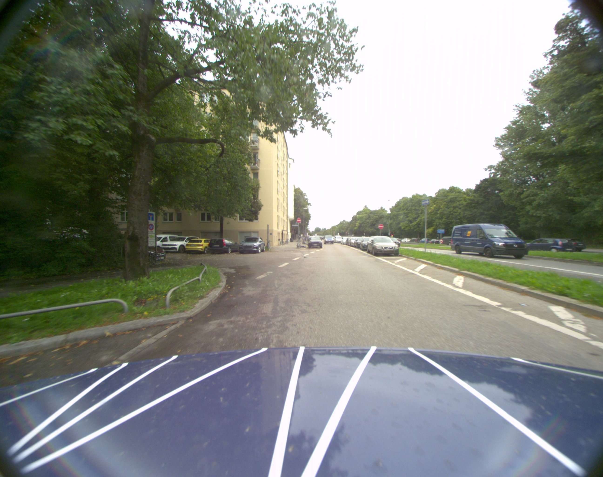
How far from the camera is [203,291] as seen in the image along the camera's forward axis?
5670mm

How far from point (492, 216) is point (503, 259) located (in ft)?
140

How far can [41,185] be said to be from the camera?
25.1ft

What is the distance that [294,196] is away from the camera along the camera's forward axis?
59115 millimetres

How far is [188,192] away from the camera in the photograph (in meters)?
12.6

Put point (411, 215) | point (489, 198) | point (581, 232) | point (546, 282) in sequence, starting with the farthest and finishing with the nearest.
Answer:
point (411, 215)
point (489, 198)
point (581, 232)
point (546, 282)

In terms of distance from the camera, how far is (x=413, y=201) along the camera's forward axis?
252 ft

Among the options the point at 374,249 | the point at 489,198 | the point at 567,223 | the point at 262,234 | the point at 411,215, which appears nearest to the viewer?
the point at 374,249

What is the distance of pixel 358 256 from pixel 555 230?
42.2 m

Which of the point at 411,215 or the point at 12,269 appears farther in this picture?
the point at 411,215

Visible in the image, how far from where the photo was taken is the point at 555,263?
1205 centimetres

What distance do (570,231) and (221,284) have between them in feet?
170

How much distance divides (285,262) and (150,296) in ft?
28.2

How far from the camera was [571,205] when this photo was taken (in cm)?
3453

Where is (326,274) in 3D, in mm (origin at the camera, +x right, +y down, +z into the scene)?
(997, 1381, 8759)

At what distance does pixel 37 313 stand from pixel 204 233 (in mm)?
28228

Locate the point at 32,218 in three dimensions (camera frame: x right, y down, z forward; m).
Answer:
(-10.33, -0.86, 8.11)

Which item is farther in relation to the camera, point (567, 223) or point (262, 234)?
point (567, 223)

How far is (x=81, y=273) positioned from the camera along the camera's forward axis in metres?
9.03

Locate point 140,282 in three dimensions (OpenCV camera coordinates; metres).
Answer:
(-4.53, 1.15, 5.94)

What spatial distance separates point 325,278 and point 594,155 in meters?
16.6

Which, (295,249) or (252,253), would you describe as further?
(295,249)

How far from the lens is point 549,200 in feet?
108
